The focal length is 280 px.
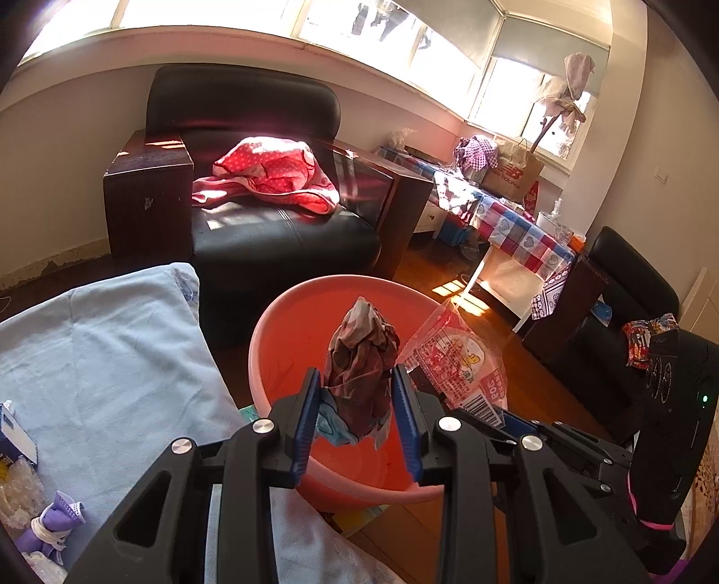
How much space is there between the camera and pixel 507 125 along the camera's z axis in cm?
157.7

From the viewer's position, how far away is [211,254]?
0.534 meters

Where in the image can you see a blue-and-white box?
(16, 438)

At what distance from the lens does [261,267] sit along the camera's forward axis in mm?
616

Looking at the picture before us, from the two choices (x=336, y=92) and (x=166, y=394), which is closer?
(x=166, y=394)

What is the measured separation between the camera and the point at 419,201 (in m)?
0.851

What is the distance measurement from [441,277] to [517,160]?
2.928 feet

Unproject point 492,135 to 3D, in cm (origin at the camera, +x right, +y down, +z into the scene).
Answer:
(103.6, -130.0, 164.9)

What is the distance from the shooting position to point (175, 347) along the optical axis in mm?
194

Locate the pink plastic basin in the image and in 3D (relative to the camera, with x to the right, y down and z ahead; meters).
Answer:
(288, 311), at (-0.061, 0.005, 0.241)

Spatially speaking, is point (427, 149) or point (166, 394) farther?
point (427, 149)

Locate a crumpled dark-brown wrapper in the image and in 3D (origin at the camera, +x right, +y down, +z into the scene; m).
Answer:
[361,358], at (0.002, 0.022, 0.110)

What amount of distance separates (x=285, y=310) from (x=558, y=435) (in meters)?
0.235

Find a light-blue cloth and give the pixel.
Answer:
(102,350)

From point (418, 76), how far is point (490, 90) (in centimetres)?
77.4

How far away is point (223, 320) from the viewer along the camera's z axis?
633mm

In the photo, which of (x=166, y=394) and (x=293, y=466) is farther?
(x=166, y=394)

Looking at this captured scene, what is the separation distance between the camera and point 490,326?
1305mm

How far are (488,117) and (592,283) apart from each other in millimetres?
1587

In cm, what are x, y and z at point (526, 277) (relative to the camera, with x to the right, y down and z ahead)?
(86.4, -14.1, 121.8)

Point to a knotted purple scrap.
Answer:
[57,522]

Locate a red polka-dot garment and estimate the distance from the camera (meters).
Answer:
[268,173], 0.755 meters

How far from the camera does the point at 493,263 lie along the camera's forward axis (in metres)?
1.356
